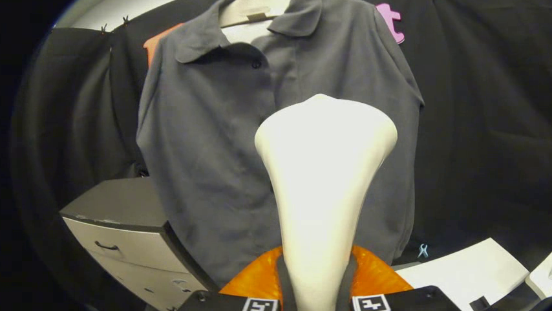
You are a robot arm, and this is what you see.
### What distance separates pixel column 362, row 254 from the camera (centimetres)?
Around 11.5 centimetres.

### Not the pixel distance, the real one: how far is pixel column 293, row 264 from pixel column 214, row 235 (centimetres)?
roughly 28.7 centimetres

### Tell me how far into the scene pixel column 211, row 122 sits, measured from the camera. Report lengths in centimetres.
30.4 centimetres, roughly.

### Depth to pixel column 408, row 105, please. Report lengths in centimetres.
It's 27.0 centimetres away.

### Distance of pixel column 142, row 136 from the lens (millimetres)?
It's roughly 291 millimetres from the lens.

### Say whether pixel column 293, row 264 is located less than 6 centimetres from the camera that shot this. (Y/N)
N.

